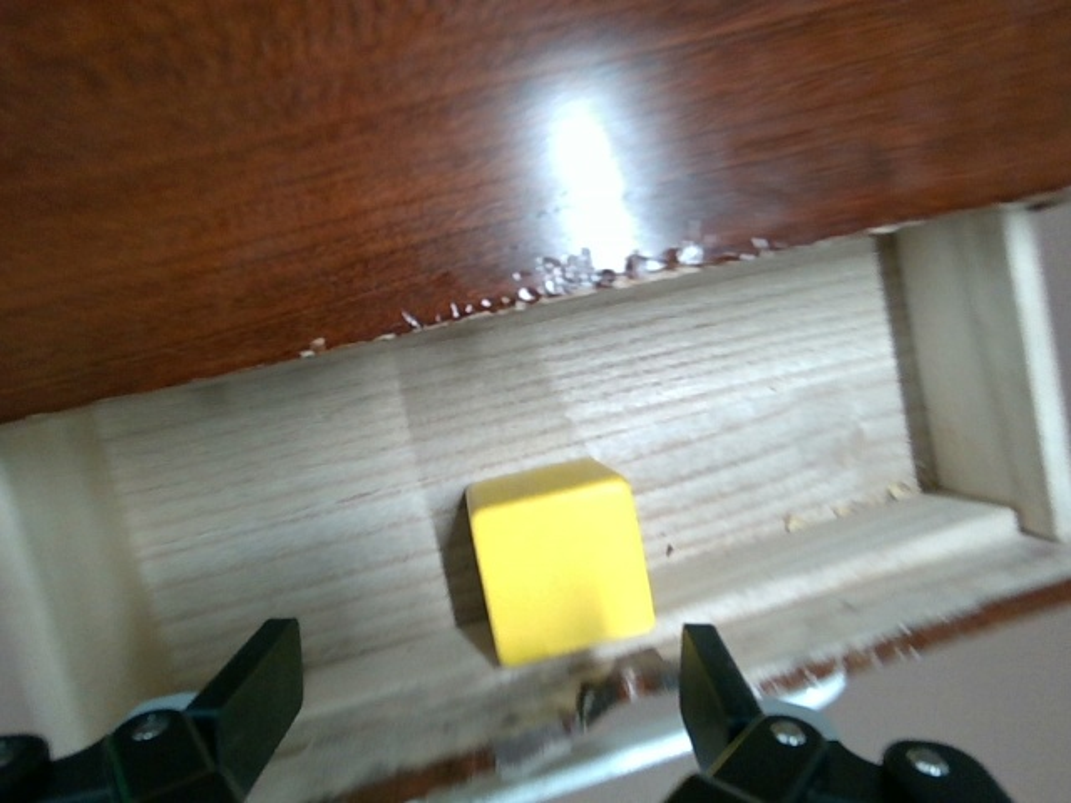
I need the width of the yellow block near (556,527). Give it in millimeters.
49
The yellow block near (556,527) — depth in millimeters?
194
